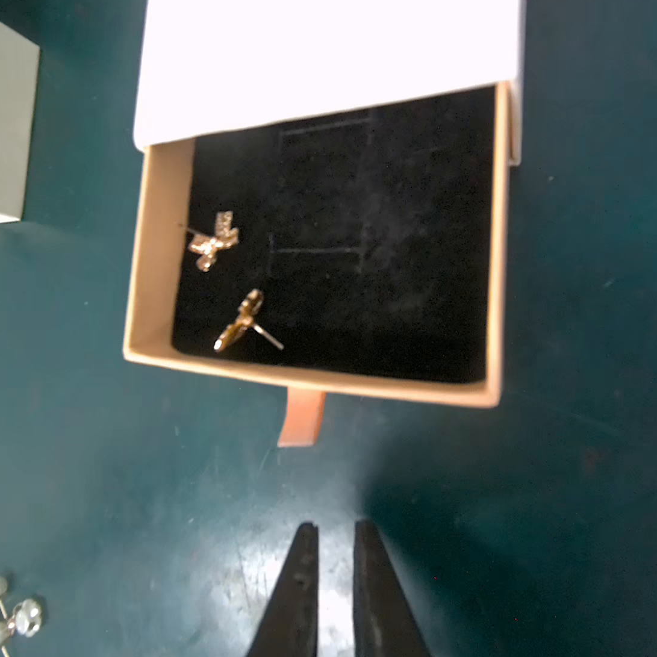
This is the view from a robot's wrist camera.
Which way and how far, horizontally and vertically, to line the fingers up with the drawer at (138,289)?
Approximately 0.053 metres left and 0.046 metres up.
Which way and how far, horizontally and vertically, to line the fingers up with the white sleeve at (332,46)?
Approximately 0.002 metres left and 0.098 metres up.
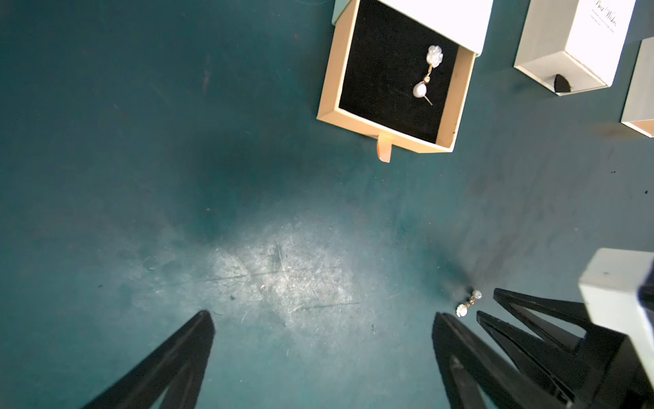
Which way and how far, horizontally and vertically, to line the fingers up with the tan drawer at (327,88)?
Approximately 0.001 metres right and 0.082 metres up.
